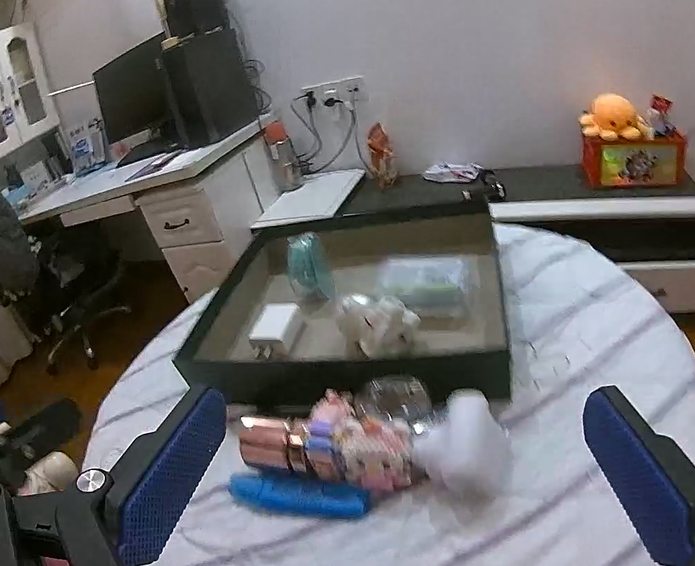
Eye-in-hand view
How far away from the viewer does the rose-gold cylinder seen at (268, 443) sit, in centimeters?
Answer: 27.7 cm
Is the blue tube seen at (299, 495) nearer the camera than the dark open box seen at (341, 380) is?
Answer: yes
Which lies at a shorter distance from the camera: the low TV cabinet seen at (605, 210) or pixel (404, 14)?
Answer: the low TV cabinet seen at (605, 210)
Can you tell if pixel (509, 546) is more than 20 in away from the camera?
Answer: no
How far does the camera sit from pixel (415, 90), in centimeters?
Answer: 135.5 cm
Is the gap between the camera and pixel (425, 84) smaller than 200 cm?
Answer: yes
